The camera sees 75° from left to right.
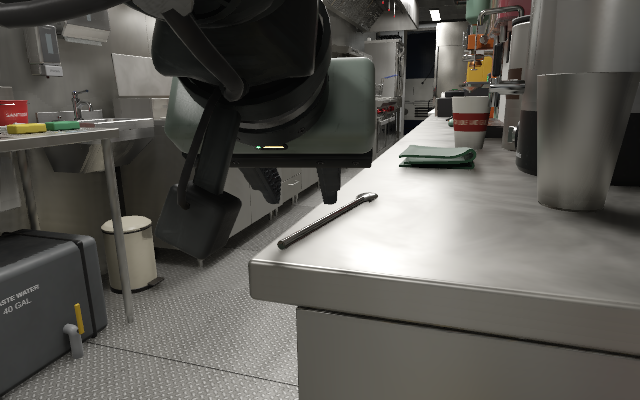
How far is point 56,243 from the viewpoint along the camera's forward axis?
5.598 feet

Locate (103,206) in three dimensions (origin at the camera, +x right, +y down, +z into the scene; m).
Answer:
(-1.276, 0.038, 2.461)

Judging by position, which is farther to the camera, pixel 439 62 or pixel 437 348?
pixel 439 62

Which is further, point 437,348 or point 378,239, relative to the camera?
point 378,239

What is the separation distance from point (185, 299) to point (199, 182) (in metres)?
2.176

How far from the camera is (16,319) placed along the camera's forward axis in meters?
1.488

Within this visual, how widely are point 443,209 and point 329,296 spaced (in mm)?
205

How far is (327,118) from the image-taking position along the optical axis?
211 mm

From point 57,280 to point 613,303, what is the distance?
185.2cm

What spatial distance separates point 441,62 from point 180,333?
7.166m

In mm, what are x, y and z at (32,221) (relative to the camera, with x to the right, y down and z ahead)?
(-1366, 102, 1984)

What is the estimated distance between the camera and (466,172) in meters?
0.668

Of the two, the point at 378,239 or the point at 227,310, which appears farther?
the point at 227,310

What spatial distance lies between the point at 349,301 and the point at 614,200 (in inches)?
14.75

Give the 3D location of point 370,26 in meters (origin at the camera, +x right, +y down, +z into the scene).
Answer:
(1.019, -3.500, 8.423)

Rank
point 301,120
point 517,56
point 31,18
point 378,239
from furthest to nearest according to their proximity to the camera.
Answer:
point 517,56
point 378,239
point 301,120
point 31,18

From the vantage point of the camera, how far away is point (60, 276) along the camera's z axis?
1647 mm

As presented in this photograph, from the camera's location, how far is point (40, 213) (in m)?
2.085

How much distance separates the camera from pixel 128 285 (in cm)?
190.9

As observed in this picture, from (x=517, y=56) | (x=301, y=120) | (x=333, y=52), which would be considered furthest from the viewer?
(x=333, y=52)

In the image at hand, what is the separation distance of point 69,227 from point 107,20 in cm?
113.2

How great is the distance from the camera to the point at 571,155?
424mm

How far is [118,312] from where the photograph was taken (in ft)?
6.738
